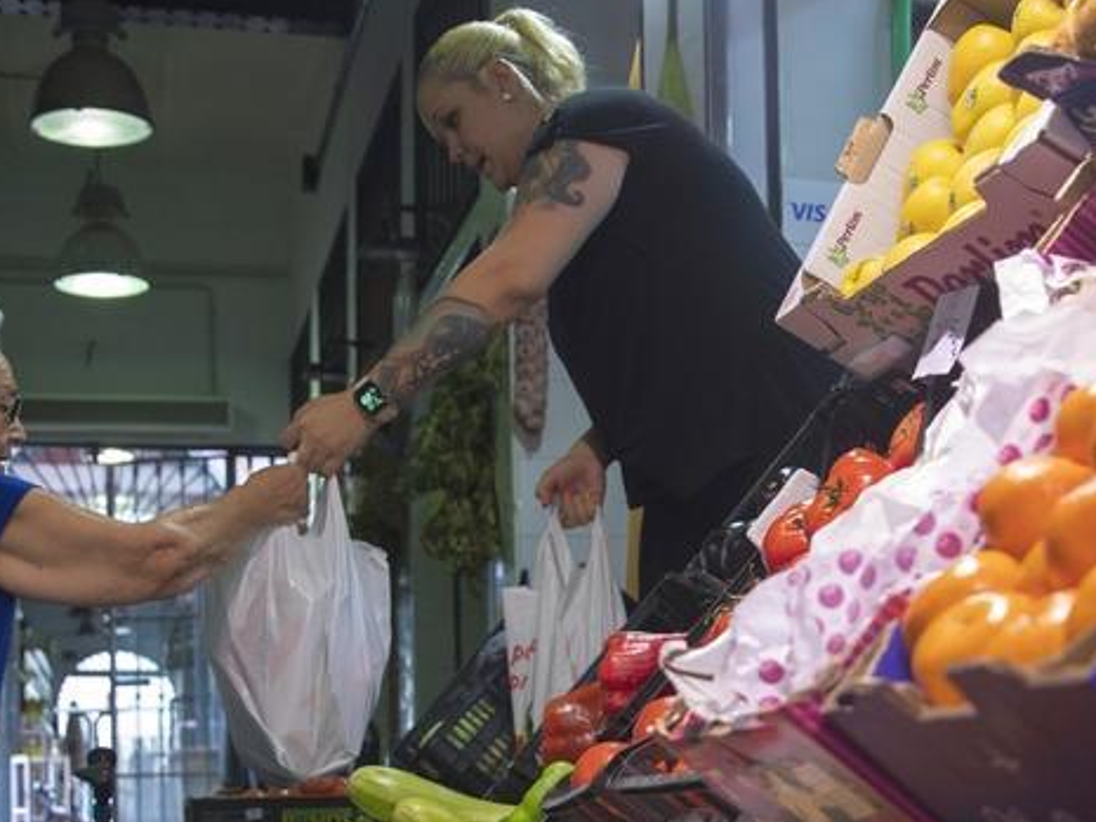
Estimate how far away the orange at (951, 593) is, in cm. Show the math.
Opposite edges: (901, 626), (1019, 560)
True span ~ 10.0 cm
Span in the image = sqrt((1019 - 901)**2 + (626 - 560)**2) = 135 px
Focal length ~ 2170 px
Depth = focal length * true span / span in the image = 2170 * 10.0 / 135 = 160.7 cm
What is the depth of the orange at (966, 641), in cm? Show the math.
Opposite edges: (1008, 591), (933, 703)
True span ~ 9.5 cm
Span in the image = sqrt((1008 - 933)**2 + (703 - 591)**2) = 135 px
Depth = focal length * true span / span in the image = 2170 * 9.5 / 135 = 152.7 cm
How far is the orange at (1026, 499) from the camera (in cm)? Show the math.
Opposite edges: (1056, 456), (985, 545)
True span ~ 8.7 cm
Span in the image = sqrt((1056 - 985)**2 + (545 - 456)**2) = 114 px
Depth = focal length * true span / span in the image = 2170 * 8.7 / 114 = 165.6 cm
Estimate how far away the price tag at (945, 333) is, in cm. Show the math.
Opposite edges: (964, 286), (931, 378)
True span ~ 12.9 cm
Span in the image = sqrt((964 - 931)**2 + (378 - 286)**2) = 98 px
Depth = focal length * true span / span in the image = 2170 * 12.9 / 98 = 285.6 cm
